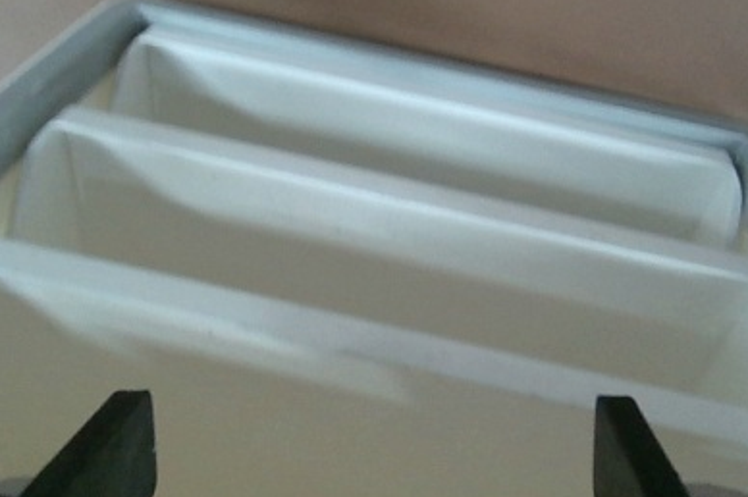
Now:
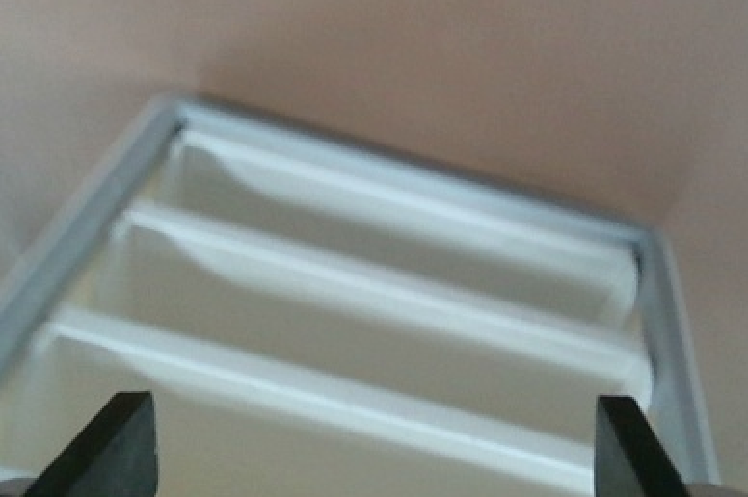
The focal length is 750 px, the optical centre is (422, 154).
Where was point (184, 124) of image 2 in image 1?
[143, 26]
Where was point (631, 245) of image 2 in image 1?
[727, 150]
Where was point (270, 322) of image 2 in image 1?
[254, 262]
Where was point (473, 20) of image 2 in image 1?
out of view
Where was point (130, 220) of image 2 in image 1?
[56, 130]
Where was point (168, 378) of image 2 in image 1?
[89, 319]
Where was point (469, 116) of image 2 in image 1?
out of view
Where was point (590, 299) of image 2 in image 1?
[678, 225]
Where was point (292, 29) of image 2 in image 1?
out of view
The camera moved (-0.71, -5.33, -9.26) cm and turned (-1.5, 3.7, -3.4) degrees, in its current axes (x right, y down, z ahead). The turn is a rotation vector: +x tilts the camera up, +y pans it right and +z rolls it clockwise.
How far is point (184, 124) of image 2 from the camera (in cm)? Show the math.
In image 1: (143, 26)
Lens distortion: small
Corrected for the turn = (143, 26) rotated by (1.5, -3.7, 3.4) degrees = (94, -16)
Parallax in y = -16 - 124 = -140 px
Pixels from centre = -16 - 154 = -170 px
Depth = (focal length × move down - pixels from centre × move ahead) / parallax = (750 × (-5.33) - (-170) × (-9.26)) / (-140) = (-3997.5 - 1574.2) / (-140) = -5571.7 / (-140) = 39.8 cm
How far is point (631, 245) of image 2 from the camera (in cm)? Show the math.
In image 1: (727, 150)
Lens distortion: small
Corrected for the turn = (727, 150) rotated by (1.5, -3.7, 3.4) degrees = (672, 147)
Parallax in y = 147 - 245 = -98 px
Pixels from centre = 147 - 154 = -7 px
Depth = (focal length × move down - pixels from centre × move ahead) / parallax = (750 × (-5.33) - (-7) × (-9.26)) / (-98) = (-3997.5 - 64.82) / (-98) = -4062.32 / (-98) = 41.5 cm
